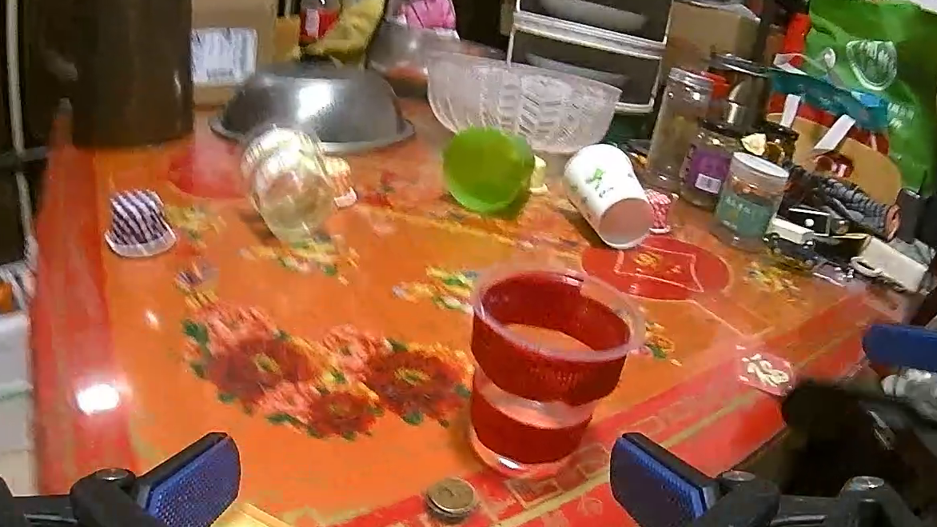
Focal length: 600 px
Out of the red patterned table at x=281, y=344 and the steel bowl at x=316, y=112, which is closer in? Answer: the red patterned table
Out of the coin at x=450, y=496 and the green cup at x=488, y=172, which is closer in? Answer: the coin
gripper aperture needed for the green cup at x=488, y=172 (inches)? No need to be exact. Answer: 3in
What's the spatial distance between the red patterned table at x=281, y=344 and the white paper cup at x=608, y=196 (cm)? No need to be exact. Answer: 29cm
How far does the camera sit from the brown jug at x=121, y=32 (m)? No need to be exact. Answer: 0.52m
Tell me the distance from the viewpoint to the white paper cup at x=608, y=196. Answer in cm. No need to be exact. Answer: 46cm
